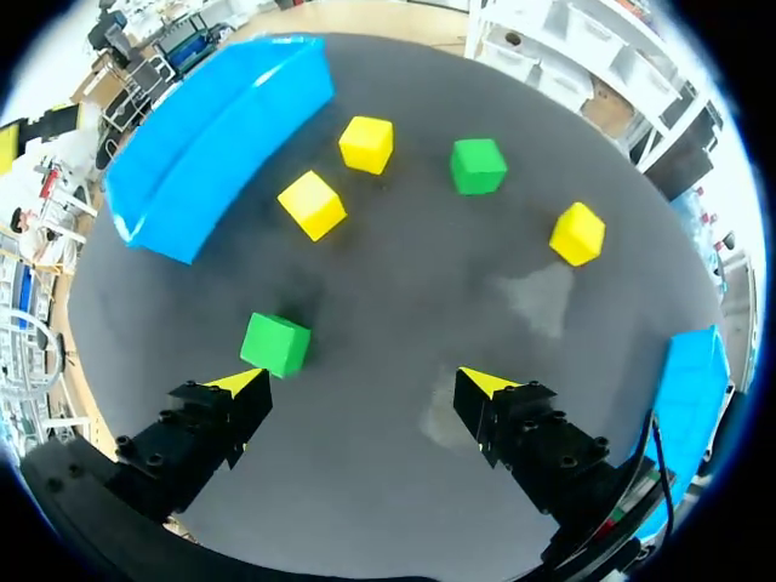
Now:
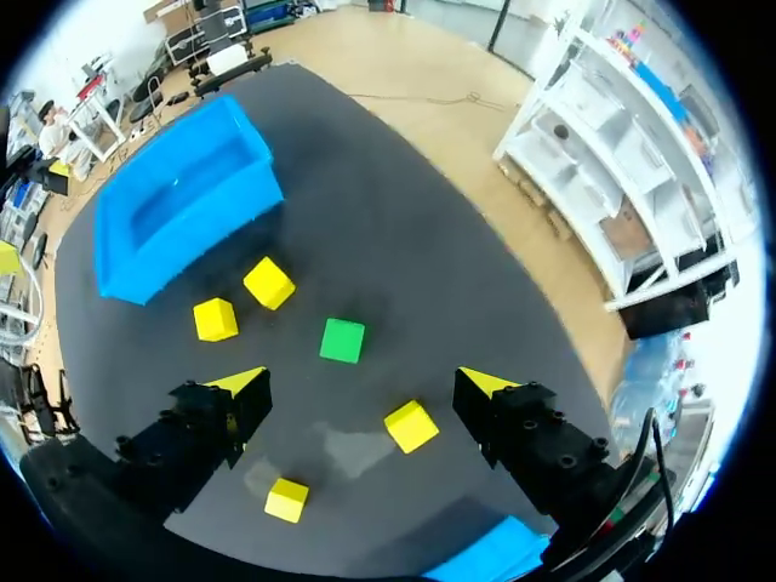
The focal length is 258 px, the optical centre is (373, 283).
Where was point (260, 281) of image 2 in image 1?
[357, 137]
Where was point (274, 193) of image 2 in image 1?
[323, 87]
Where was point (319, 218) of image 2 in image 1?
[379, 96]
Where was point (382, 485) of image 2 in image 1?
[583, 330]
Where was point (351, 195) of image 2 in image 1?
[397, 77]
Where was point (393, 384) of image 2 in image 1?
[538, 203]
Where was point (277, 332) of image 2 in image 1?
[393, 194]
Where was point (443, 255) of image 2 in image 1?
[503, 98]
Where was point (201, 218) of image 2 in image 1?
[256, 111]
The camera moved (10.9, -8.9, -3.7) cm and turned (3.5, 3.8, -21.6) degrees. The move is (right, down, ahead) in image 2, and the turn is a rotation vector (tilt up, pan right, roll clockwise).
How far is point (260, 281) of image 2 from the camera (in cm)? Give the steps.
Match in image 1: (357, 137)
Lens distortion: too large to triangulate
Depth: about 20.0 cm
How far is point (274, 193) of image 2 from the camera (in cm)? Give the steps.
Match in image 1: (323, 87)
Lens distortion: too large to triangulate
Depth: about 23.4 cm
